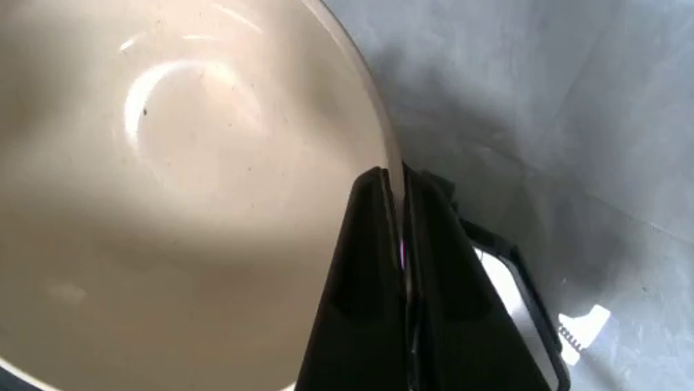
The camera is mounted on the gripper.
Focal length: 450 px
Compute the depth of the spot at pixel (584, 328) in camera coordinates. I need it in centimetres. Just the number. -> 63.2
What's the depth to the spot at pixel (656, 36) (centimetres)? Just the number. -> 52.5
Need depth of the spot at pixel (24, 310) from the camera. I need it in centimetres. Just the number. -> 16.1
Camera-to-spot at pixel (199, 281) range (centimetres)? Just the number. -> 18.8
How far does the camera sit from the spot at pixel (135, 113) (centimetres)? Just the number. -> 18.4
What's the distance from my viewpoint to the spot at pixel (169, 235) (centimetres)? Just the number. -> 19.2
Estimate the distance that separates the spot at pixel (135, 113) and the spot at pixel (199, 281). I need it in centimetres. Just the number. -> 7.2
